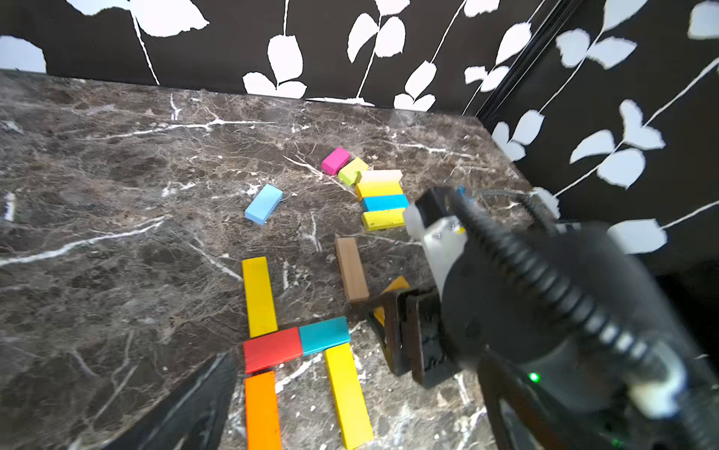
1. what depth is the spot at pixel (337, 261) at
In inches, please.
about 15.0 in
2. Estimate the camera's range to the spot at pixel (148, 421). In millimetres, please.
about 63 mm
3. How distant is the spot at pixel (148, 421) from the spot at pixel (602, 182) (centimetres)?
about 86.8 cm
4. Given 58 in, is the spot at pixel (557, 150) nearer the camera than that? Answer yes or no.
yes
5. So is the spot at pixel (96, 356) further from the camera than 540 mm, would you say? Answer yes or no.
no
